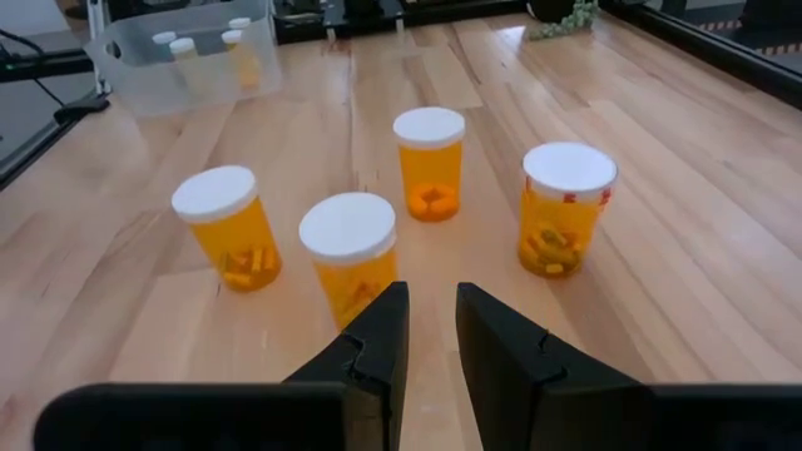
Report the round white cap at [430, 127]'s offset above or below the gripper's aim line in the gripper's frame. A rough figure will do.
Up: 1 in
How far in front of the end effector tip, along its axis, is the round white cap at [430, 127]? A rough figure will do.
About 6 in
